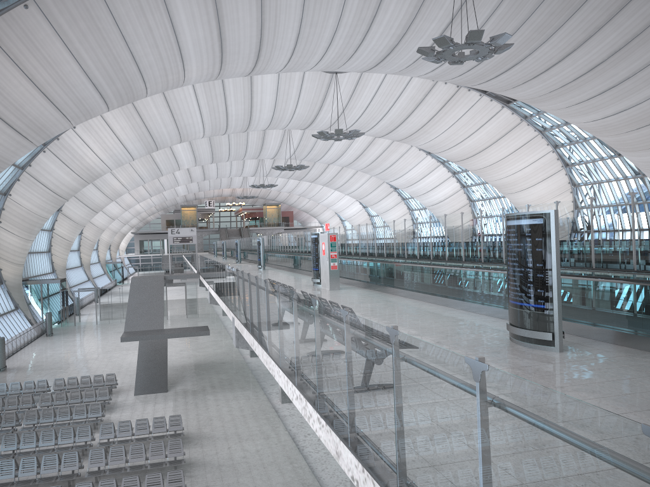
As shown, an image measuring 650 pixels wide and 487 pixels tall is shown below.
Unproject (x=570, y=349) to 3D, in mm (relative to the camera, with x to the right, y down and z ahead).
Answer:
(3317, 1425, 7591)

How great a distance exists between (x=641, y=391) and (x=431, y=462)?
3.67 m

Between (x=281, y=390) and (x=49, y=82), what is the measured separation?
16767 mm

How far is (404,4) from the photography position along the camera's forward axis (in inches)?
1081

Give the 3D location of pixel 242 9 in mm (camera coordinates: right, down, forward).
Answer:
(-3724, -10625, 25500)

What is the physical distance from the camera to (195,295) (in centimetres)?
5101

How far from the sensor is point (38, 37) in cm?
2266

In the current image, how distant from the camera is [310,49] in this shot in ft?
98.7

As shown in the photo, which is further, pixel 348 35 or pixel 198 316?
pixel 198 316

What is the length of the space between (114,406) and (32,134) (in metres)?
13.7

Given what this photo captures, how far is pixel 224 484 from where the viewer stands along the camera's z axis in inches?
605

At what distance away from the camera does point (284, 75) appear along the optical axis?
42152mm

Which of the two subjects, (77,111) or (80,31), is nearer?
(80,31)

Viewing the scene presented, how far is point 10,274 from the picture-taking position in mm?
43134

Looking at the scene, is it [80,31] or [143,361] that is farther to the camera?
[143,361]

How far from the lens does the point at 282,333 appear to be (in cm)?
687

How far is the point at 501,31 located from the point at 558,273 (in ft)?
85.6

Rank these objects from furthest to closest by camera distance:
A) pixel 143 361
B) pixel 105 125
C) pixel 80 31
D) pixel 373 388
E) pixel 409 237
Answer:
pixel 105 125 > pixel 143 361 > pixel 80 31 > pixel 409 237 > pixel 373 388

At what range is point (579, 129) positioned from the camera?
45.6 metres

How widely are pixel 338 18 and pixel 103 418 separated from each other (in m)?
20.9

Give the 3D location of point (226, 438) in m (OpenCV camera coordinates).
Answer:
(-3.34, 6.60, 19.02)

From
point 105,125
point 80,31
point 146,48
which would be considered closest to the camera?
point 80,31

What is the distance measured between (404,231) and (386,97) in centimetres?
2969
